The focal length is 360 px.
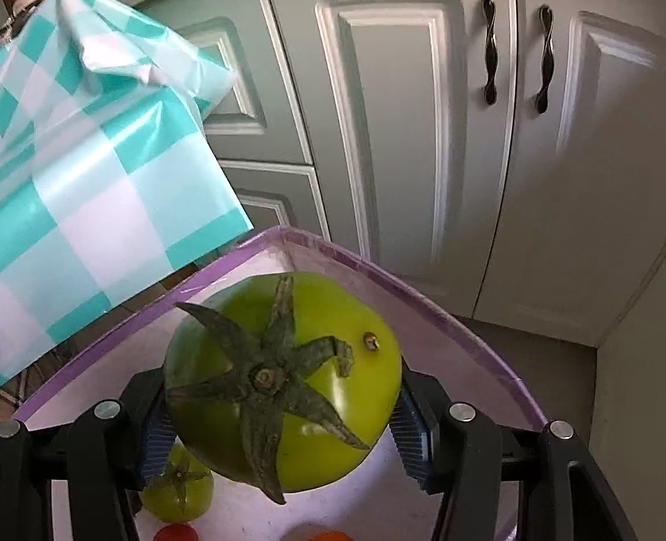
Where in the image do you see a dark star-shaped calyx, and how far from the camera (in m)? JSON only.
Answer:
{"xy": [282, 379], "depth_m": 0.066}

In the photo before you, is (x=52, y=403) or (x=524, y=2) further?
(x=524, y=2)

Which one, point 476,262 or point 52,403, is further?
point 476,262

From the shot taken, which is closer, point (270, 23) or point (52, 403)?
point (52, 403)

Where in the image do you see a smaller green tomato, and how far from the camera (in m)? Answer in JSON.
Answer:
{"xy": [178, 495], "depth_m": 0.206}

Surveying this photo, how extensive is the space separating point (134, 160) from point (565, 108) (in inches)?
16.59

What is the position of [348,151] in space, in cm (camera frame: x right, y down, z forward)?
(2.5, -17.0, 49.1)

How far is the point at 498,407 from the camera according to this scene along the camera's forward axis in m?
0.174

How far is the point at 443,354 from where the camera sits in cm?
20.4

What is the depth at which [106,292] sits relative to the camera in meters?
0.202

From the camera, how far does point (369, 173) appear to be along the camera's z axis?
0.508 m

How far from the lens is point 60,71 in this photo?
0.873 ft

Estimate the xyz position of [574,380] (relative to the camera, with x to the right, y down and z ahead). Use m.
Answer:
(0.457, 0.206, 0.528)

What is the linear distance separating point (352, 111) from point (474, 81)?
16.9 cm

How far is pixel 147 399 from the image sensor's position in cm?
8.0

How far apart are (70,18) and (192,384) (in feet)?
1.386

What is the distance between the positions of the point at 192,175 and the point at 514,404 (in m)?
0.232

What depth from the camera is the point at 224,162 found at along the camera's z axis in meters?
0.614

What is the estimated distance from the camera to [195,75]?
413 millimetres
